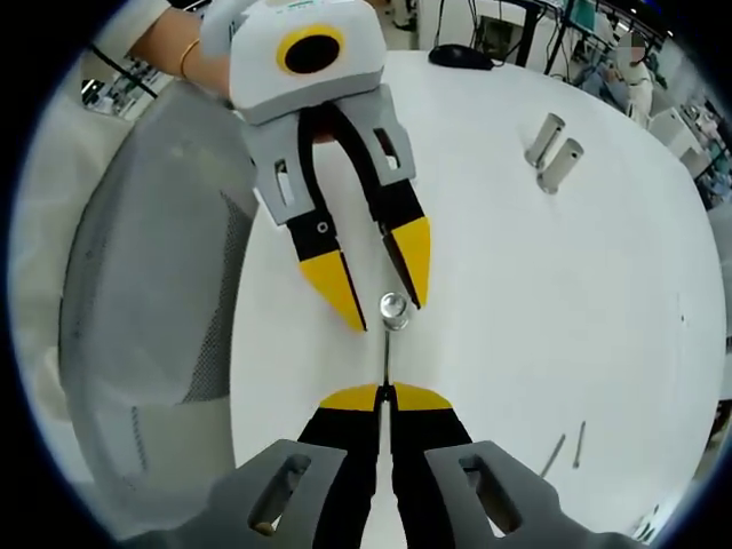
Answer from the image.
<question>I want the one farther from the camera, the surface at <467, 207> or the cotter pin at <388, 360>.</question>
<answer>the surface at <467, 207></answer>
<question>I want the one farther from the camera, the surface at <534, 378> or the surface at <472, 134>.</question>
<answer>the surface at <472, 134></answer>
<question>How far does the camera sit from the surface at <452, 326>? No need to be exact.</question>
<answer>about 17 centimeters</answer>
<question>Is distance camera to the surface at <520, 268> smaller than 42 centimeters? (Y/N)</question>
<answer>Y</answer>
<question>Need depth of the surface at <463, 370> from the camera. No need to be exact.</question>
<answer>about 16 centimeters</answer>
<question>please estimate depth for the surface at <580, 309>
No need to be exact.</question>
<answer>about 16 centimeters</answer>
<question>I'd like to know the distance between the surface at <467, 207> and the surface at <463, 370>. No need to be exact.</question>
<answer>about 13 centimeters</answer>
